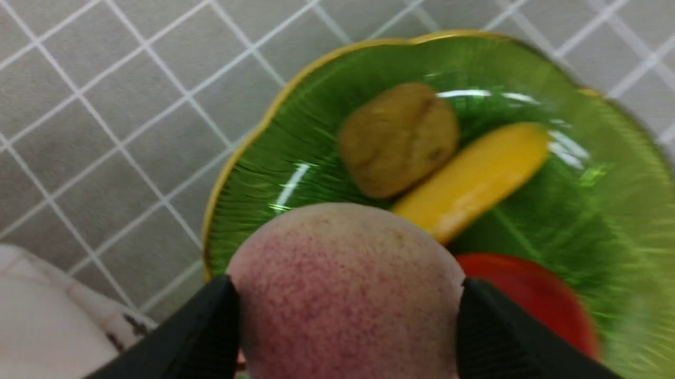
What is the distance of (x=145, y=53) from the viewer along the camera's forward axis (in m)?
0.290

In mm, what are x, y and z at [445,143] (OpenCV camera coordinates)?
(53, -26, 237)

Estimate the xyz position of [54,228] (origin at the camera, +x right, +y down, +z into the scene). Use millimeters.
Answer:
(-161, 19, 271)

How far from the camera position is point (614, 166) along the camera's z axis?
0.262 m

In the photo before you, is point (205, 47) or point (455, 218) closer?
point (455, 218)

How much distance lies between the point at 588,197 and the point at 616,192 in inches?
0.54

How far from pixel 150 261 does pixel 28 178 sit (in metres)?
0.085

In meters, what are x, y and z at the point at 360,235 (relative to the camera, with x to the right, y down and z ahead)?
(0.005, 0.010, 0.114)

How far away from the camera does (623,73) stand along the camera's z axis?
0.298 metres

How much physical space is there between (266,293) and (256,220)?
148 millimetres

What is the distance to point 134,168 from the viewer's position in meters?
0.277

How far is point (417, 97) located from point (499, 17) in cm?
10.4

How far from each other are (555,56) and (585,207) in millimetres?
98

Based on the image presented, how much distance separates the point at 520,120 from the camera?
275 mm

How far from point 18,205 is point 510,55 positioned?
0.939 feet

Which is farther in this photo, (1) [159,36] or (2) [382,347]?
(1) [159,36]

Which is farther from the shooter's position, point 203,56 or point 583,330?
point 203,56

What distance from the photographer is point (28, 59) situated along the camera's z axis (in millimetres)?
285

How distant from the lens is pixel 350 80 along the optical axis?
25.4 centimetres

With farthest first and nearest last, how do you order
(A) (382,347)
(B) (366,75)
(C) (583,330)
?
(B) (366,75) > (C) (583,330) > (A) (382,347)

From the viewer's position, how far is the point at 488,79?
10.53 inches

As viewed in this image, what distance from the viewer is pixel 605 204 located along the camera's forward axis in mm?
264

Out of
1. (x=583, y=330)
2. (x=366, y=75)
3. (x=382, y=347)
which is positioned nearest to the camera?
(x=382, y=347)
